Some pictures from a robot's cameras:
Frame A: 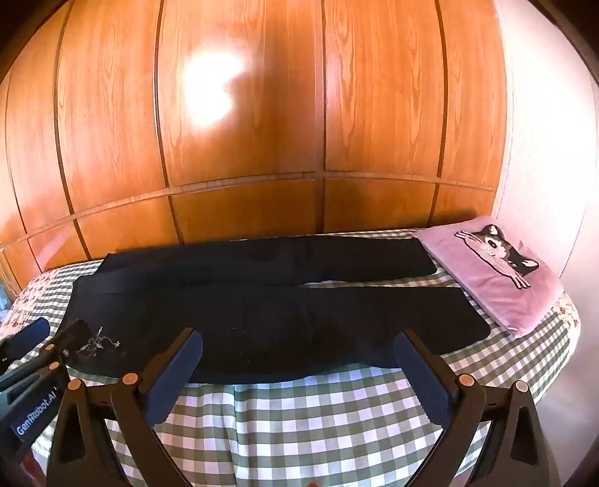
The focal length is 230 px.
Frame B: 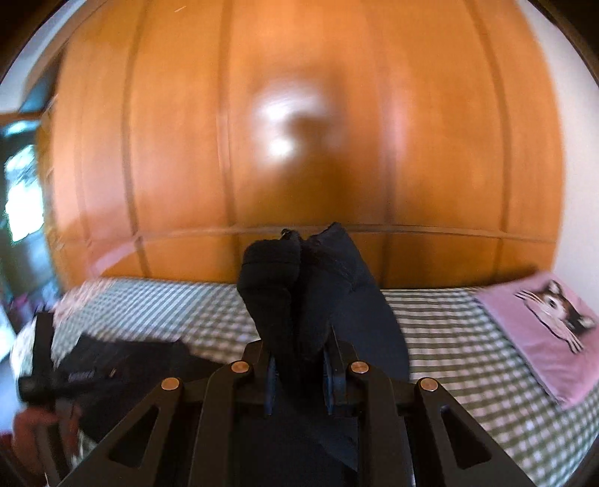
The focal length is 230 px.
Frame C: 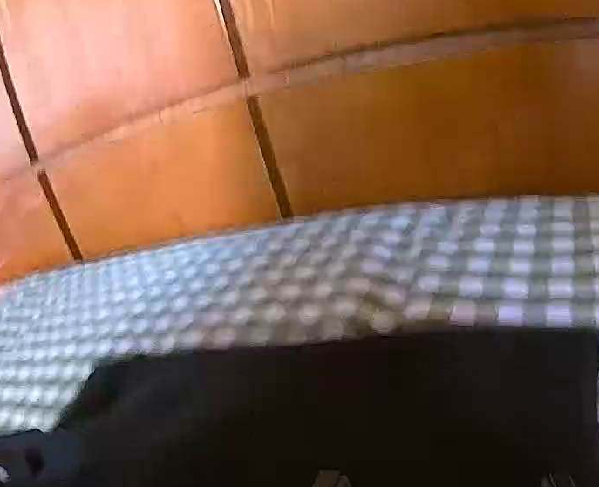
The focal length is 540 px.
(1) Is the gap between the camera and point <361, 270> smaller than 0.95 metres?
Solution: yep
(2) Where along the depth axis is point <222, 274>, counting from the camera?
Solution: 0.524 metres
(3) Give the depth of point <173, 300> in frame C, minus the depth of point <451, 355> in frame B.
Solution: 0.195 metres
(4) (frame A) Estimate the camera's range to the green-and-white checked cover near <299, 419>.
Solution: 0.211 metres
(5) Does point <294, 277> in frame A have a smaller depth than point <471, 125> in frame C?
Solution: yep
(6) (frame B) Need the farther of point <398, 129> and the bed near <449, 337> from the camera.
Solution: point <398, 129>
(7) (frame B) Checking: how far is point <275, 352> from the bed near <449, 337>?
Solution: 0.430 metres
